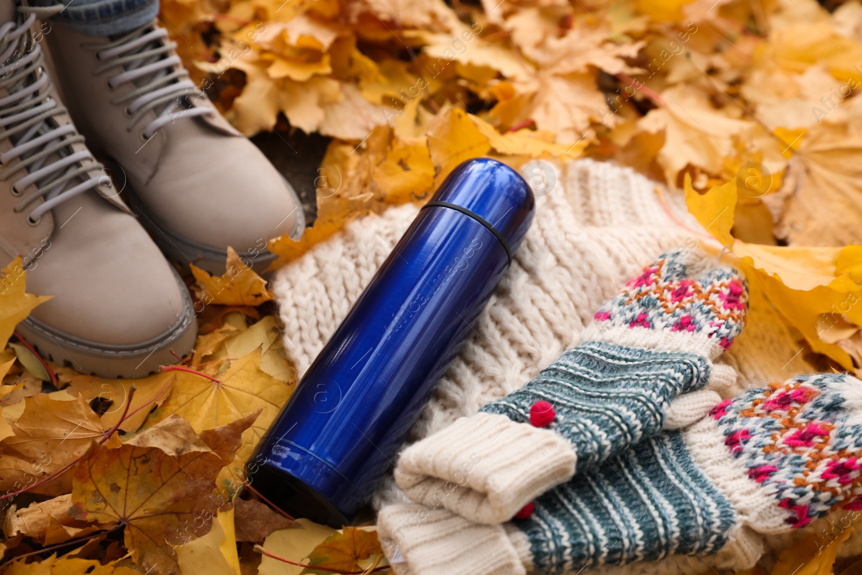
[request] How far away from the viewer does the blue thermos sit?
[reply] The blue thermos lies at roughly 496 millimetres from the camera.
[request] What is the depth value of pixel (137,109)?
[reply] Seen from the camera, pixel (137,109) lies at a depth of 598 millimetres.
[request] Work out which of the knitted ribbed cuff at (485,466) and the thermos cap is closer to the camera.
[reply] Between the knitted ribbed cuff at (485,466) and the thermos cap, the one closer to the camera is the knitted ribbed cuff.
[request] Is distance camera to pixel (637,186) smaller than 1000 millimetres?
[reply] Yes
[request] Note to self: check how much farther the cream knitted scarf at (526,297) is from the camera than the patterned knitted mitten at (591,393).
[reply] The cream knitted scarf at (526,297) is more remote from the camera than the patterned knitted mitten at (591,393) by 75 millimetres.
[request] how far away is the beige leather boot at (172,149) from the camera in this shot
[reply] Along the camera's viewing axis, the beige leather boot at (172,149) is 604 millimetres out.
